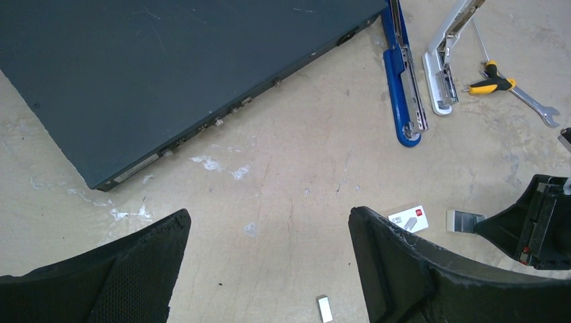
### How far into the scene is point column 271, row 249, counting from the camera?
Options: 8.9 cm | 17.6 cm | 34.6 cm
34.6 cm

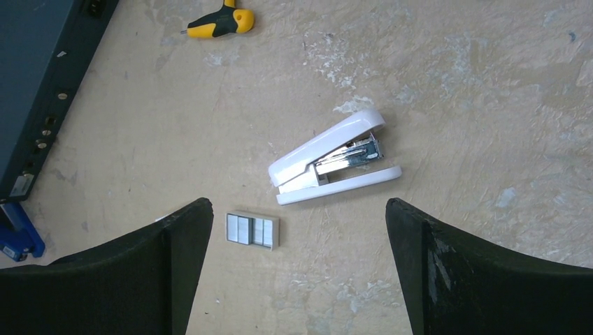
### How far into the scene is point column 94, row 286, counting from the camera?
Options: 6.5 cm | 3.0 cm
6.5 cm

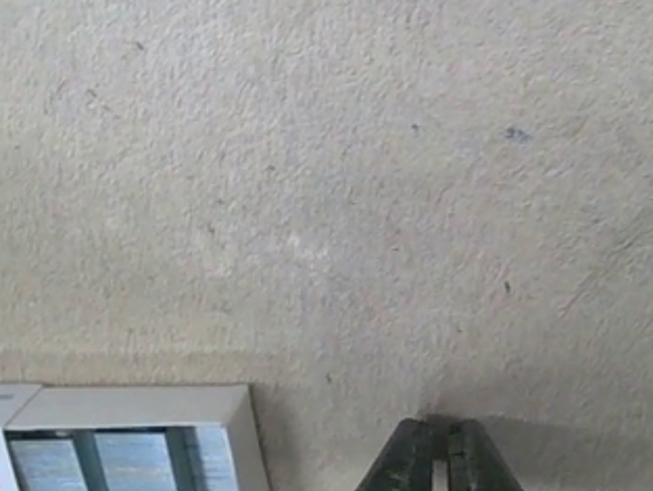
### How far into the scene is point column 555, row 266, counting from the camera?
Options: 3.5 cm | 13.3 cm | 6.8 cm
13.3 cm

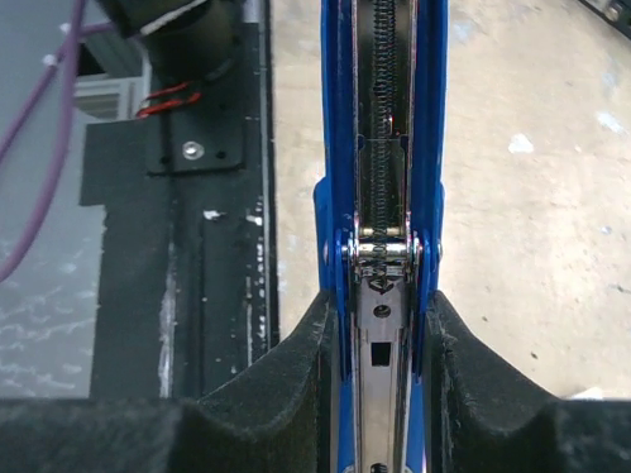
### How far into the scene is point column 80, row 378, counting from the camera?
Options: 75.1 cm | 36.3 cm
36.3 cm

